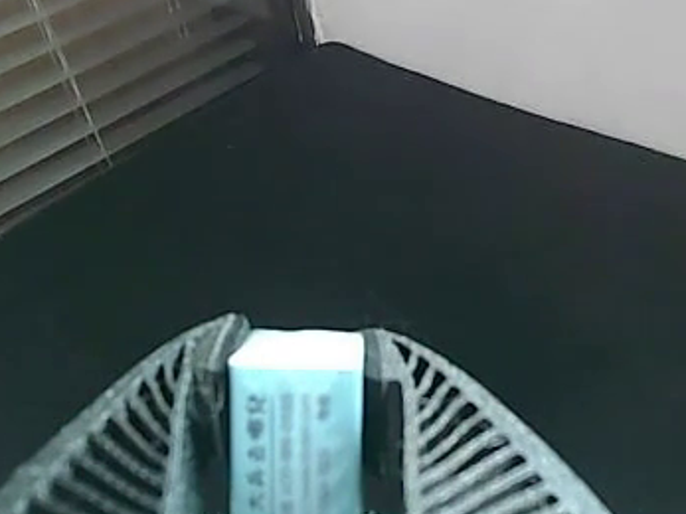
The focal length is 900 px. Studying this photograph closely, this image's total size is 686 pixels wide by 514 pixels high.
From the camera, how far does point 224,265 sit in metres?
0.577

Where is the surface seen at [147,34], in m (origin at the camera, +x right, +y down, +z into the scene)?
(-0.148, -0.168, 0.666)

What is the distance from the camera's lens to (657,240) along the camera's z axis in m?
0.491

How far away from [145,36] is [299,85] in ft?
0.451

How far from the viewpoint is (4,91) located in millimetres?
607

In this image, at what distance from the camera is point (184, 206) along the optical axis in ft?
2.110

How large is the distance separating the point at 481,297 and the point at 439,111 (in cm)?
19.9

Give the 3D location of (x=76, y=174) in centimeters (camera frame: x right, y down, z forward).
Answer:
(-20.3, -6.2, 67.7)

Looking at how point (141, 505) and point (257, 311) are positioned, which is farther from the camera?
point (257, 311)

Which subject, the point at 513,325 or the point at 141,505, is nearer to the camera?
the point at 141,505

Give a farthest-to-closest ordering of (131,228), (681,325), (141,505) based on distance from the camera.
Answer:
(131,228) > (681,325) > (141,505)

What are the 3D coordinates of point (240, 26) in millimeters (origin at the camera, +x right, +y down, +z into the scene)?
(-85, -190, 726)

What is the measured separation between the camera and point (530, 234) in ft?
1.716

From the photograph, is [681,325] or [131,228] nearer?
[681,325]

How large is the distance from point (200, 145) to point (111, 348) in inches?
8.60

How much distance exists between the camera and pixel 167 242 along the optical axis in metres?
0.614

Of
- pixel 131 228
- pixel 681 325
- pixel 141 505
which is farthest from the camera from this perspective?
pixel 131 228

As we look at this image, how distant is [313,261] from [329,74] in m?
0.242

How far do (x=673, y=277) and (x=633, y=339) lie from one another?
0.047m

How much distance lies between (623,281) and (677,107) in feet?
0.343

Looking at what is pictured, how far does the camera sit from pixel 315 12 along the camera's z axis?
74.1 centimetres

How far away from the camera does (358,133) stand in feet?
2.156

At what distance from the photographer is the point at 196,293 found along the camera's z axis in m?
0.562
